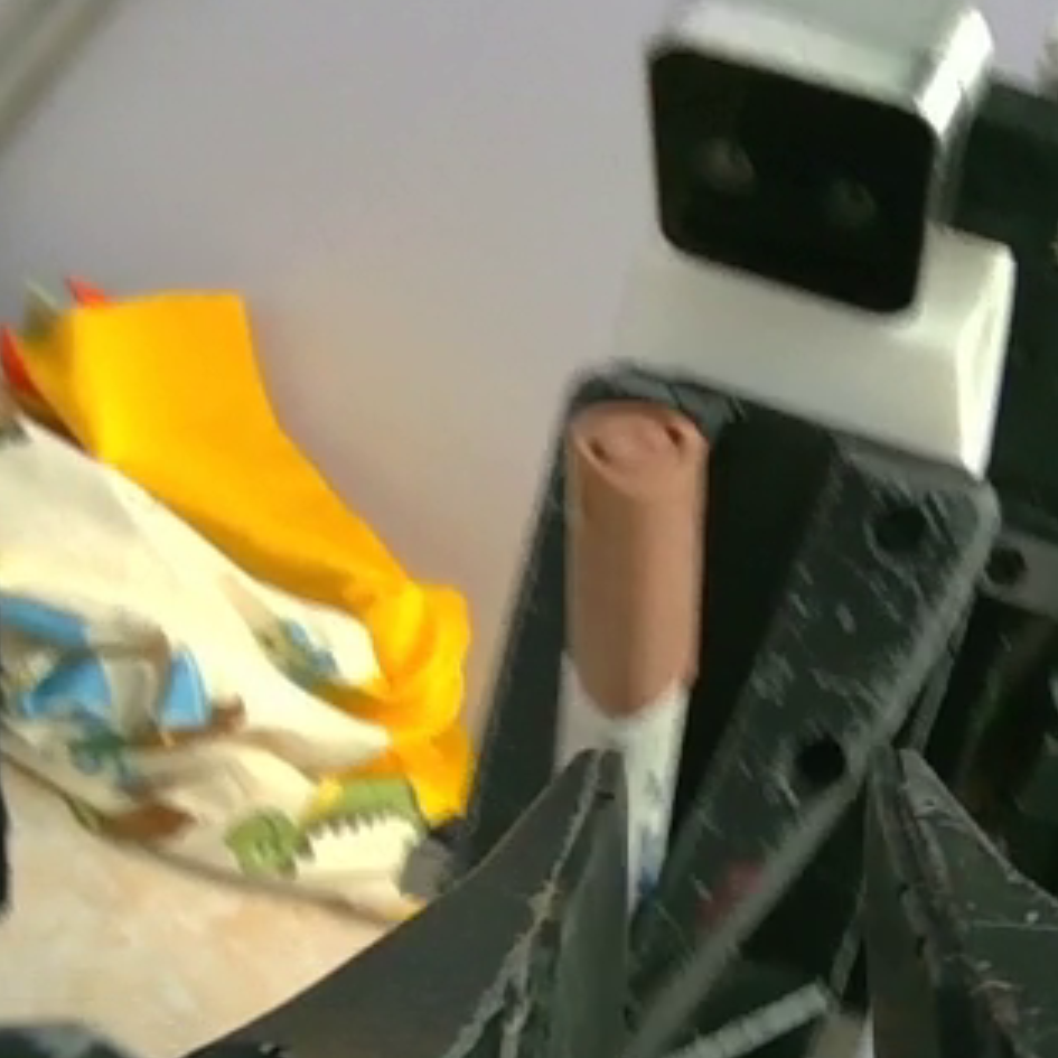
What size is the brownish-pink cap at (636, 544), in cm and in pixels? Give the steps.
Physical span ~ 3.1 cm
Opposite edges: (636, 404), (636, 710)
Span in pixels = 710 - 404 = 306 px
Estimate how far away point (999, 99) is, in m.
0.192
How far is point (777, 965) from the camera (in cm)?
19.8
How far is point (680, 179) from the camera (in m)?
0.204
